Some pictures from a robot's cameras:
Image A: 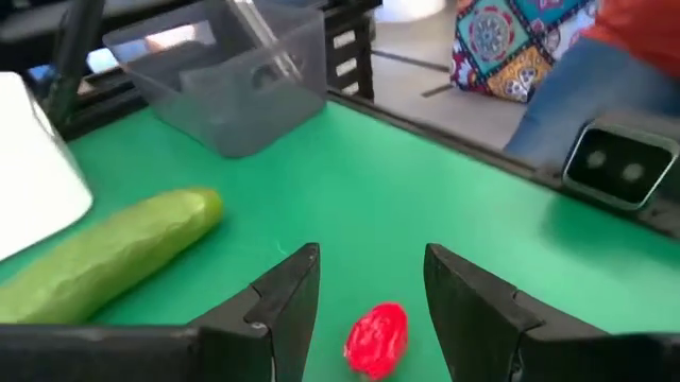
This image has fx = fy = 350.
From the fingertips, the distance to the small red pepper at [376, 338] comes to 5.5cm.
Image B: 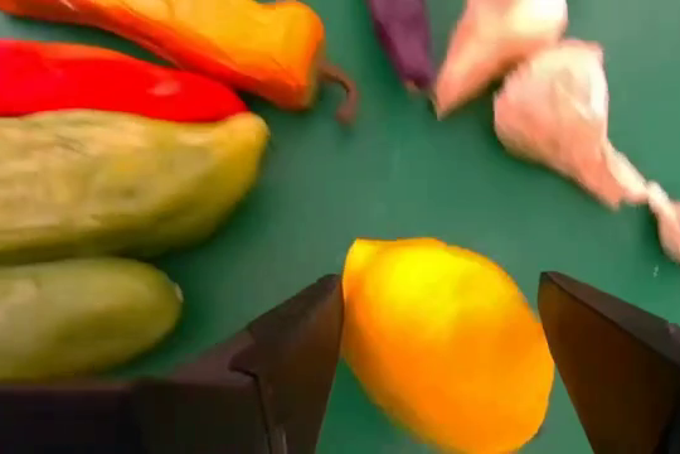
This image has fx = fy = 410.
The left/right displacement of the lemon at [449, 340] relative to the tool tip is 0.3cm to the right.
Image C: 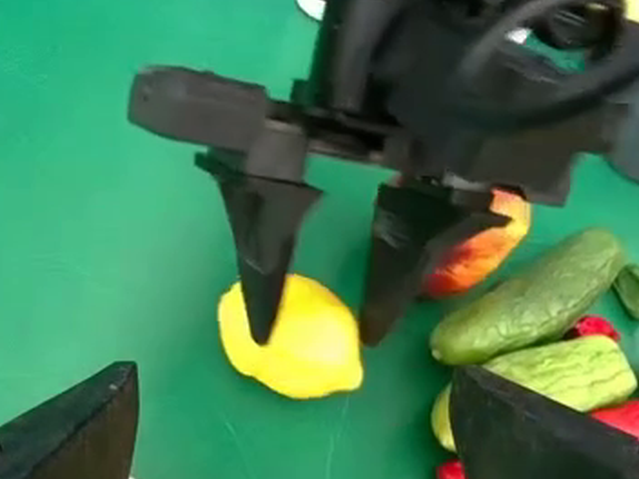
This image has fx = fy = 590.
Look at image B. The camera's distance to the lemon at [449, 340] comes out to 10.5cm.
